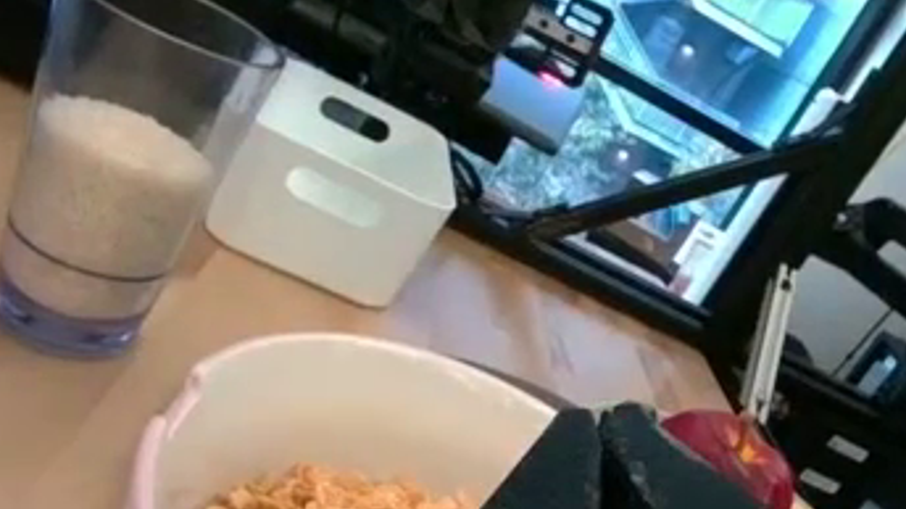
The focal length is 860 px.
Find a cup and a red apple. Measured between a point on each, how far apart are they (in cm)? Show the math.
Cup: pixel (159, 67), depth ≈ 30.3 cm
Red apple: pixel (720, 436), depth ≈ 42.0 cm
Gap across the image ≈ 27.5 cm
Depth gap = 42.0 − 30.3 = 11.7 cm
Straight-line distance = √(gap across the image² + depth gap²) = √(27.5² + 11.7²) = 29.9 cm
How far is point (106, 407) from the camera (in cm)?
34.4
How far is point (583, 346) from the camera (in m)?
0.682
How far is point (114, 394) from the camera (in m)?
0.354
